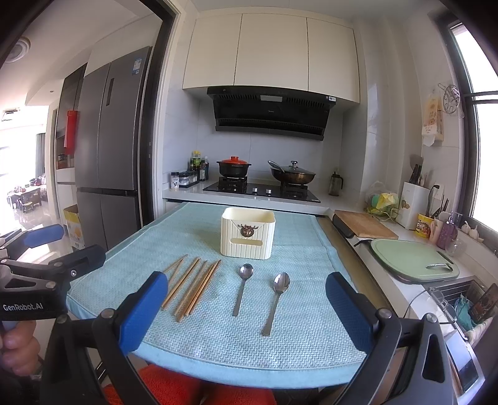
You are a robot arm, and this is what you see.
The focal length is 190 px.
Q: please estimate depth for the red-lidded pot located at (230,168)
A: roughly 129.0 cm
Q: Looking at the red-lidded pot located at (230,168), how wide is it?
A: roughly 20.7 cm
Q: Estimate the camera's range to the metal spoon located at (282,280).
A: roughly 46.0 cm
